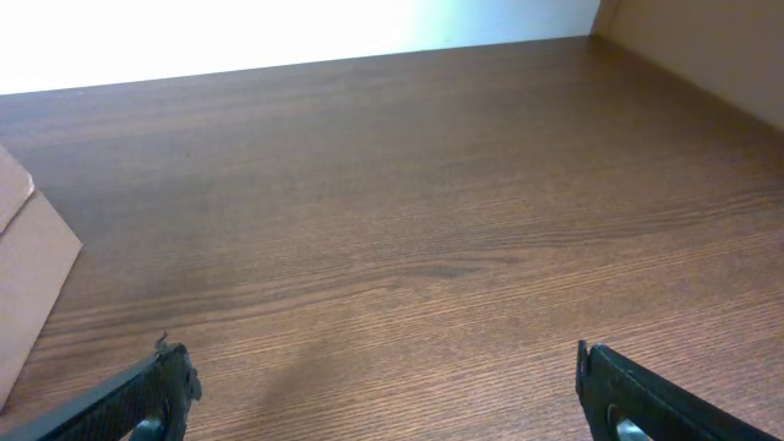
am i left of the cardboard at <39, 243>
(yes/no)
no
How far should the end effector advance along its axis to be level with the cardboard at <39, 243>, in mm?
163 mm ahead.
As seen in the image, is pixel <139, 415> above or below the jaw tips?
In the image, pixel <139, 415> is below the jaw tips.
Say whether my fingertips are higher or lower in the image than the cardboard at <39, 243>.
The fingertips are lower in the image.
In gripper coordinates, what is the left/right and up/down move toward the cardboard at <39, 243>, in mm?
Move the gripper 239 mm to the left and 55 mm down.
